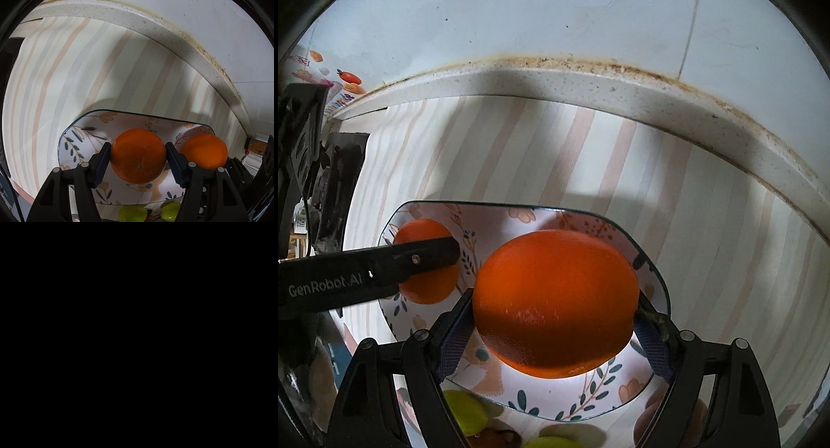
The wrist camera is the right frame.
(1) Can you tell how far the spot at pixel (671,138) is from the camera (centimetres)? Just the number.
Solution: 13.4
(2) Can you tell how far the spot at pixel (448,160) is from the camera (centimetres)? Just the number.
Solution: 18.9
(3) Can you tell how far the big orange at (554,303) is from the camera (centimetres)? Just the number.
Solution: 7.9
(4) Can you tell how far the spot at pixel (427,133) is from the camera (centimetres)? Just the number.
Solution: 20.3
